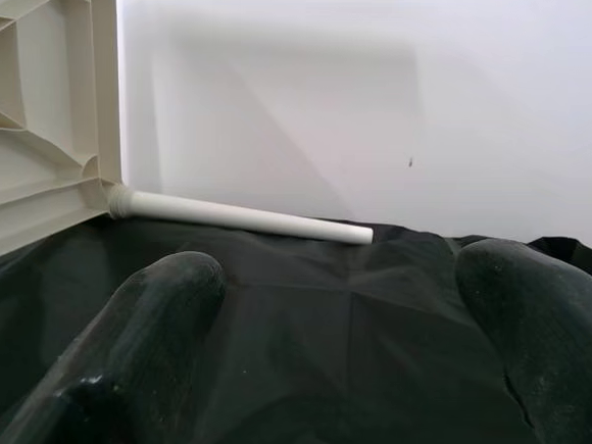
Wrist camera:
* **depth reading for point <93, 229> (mm):** 506
* **point <79, 340> depth from viewpoint (mm):** 64
* **point <8, 96> camera distance (mm):** 420
* **estimated depth of point <319, 285> (mm):** 395
* **point <84, 279> vs point <438, 139> nearer:** point <84, 279>
* **range to point <156, 69> (mm):** 646
